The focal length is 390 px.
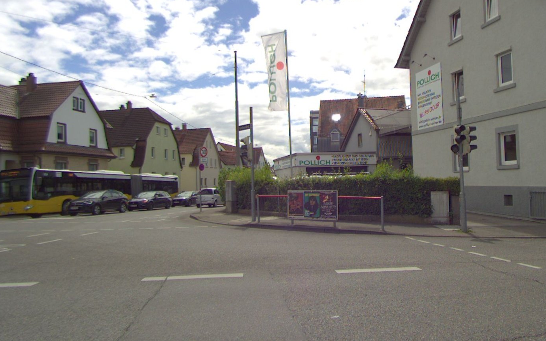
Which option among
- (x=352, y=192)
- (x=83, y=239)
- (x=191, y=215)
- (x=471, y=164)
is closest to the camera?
(x=83, y=239)

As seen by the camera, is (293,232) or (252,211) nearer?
(293,232)

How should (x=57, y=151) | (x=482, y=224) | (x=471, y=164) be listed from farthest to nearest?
(x=57, y=151) > (x=471, y=164) > (x=482, y=224)

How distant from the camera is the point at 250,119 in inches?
599

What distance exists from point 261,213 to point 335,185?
3.93 m

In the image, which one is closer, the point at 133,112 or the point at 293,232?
the point at 293,232

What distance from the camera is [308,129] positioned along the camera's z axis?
183 feet

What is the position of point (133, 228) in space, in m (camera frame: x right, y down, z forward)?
(-4.71, 1.90, 13.82)

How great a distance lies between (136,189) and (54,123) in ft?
27.2

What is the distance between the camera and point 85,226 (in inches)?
600

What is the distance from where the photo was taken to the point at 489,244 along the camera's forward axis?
8.56 metres

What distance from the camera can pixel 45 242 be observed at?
34.9 ft

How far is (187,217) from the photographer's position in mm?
18270

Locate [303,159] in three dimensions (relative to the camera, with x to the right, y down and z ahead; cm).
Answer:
(202, -69, 2492)

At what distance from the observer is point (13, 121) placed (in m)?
33.3

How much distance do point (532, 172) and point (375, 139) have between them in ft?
41.8

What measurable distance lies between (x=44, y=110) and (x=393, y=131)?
1079 inches

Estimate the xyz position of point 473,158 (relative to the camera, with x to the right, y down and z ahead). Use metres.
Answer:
(8.99, -0.52, 16.62)

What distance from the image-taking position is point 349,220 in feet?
42.4

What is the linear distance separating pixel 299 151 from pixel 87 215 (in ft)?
40.6

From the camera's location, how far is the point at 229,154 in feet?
256

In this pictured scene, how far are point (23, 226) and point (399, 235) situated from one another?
45.0 ft

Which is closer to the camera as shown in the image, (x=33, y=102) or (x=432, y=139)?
(x=432, y=139)
